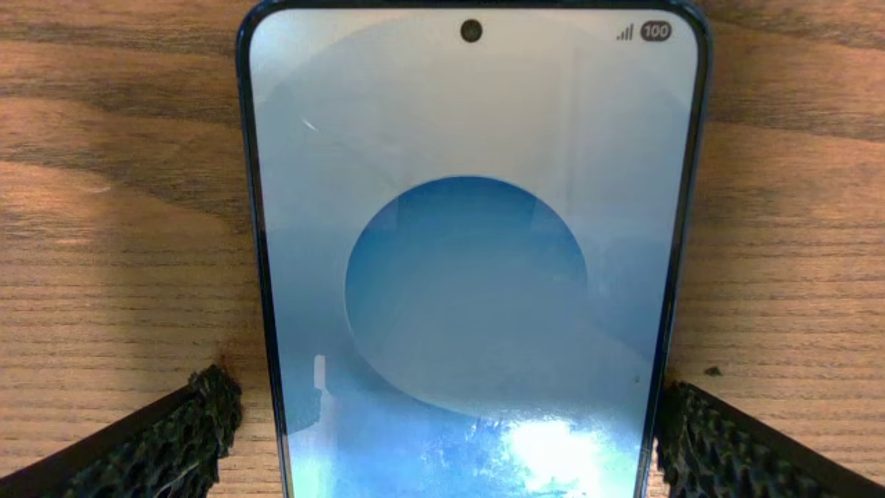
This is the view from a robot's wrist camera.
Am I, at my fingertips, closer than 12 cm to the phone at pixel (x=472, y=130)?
yes
